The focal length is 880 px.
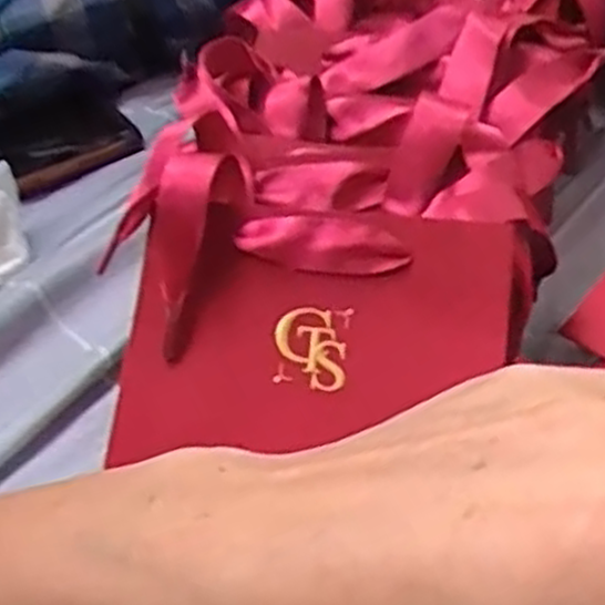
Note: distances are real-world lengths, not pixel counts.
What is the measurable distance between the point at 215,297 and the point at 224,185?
0.142 ft

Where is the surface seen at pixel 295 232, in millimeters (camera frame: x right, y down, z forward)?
(-3, -27, 334)

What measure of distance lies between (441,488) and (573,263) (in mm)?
318

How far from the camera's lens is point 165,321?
336 mm

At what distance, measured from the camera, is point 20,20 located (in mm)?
539

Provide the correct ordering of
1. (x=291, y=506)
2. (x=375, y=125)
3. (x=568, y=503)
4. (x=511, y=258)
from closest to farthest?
(x=568, y=503) → (x=291, y=506) → (x=511, y=258) → (x=375, y=125)

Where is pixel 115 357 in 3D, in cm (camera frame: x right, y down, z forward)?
(-7.8, 2.3, 37.0)

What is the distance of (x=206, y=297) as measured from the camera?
334 mm

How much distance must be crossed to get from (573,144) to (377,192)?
7.03 inches

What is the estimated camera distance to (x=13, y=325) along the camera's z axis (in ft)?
1.277

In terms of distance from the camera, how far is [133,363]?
1.146ft

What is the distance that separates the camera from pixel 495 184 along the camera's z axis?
0.349m

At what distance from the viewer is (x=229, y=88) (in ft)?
1.367

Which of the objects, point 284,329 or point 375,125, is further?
point 375,125

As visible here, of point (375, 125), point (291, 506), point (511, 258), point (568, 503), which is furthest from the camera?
point (375, 125)

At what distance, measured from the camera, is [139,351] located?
34.8cm

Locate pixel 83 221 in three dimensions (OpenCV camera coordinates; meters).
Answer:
(-0.111, -0.041, 0.446)

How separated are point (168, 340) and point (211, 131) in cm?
9.5

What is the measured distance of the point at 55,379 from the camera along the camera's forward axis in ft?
1.258

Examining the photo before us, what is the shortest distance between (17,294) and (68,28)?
186 mm

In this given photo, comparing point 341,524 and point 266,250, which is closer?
point 341,524

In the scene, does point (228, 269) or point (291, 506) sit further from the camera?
point (228, 269)

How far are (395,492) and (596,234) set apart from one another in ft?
1.098
